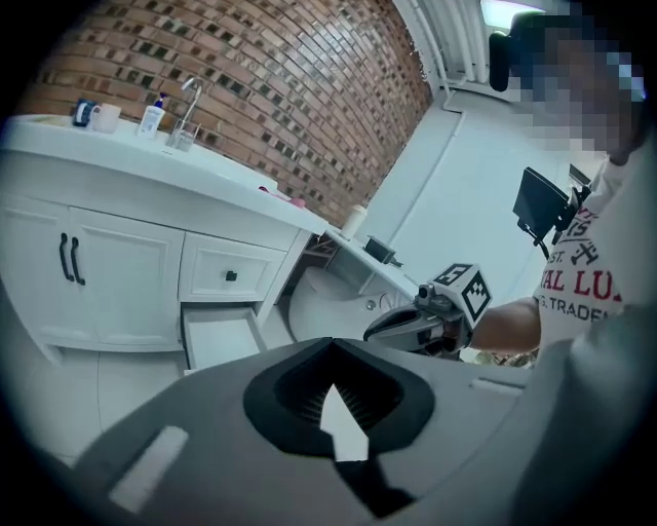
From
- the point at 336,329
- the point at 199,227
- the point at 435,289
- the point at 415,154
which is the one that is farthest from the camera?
the point at 415,154

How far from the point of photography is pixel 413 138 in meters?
1.416

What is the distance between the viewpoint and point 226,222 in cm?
34.1

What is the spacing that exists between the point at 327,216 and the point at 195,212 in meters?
1.121

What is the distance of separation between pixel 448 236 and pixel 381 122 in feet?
3.815

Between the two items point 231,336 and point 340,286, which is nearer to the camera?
point 231,336

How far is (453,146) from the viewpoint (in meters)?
1.138

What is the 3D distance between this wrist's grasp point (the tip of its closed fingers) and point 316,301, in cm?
86.0

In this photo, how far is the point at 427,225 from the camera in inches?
48.04

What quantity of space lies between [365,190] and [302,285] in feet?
3.643

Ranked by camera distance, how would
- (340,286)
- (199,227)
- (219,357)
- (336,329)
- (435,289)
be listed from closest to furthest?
1. (435,289)
2. (199,227)
3. (219,357)
4. (336,329)
5. (340,286)

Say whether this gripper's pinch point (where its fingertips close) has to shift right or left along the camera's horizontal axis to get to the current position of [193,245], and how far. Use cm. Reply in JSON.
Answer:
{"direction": "left", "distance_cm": 34.4}

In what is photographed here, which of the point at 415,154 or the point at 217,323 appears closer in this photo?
the point at 217,323

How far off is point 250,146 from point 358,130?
843 mm

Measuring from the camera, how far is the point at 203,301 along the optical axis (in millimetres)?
404

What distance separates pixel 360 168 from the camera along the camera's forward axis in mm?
1255

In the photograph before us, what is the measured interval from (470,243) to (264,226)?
1.453 metres

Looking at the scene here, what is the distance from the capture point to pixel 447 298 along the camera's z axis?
0.610 feet

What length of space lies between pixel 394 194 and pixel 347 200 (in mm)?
514

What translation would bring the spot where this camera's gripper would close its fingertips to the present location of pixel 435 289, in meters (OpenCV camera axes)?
(0.156, -0.009, 0.100)

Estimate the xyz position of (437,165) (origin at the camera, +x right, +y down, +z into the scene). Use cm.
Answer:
(107.7, -94.5, 121.5)

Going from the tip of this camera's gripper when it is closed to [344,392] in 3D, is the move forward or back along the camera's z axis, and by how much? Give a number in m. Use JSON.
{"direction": "back", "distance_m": 0.024}

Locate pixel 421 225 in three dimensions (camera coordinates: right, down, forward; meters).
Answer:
(0.821, -0.315, 1.250)

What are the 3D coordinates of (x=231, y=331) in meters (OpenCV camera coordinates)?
(-0.381, 0.275, 0.513)

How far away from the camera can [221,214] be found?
0.322 meters

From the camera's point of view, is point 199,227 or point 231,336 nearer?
point 199,227

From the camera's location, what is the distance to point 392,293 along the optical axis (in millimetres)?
893
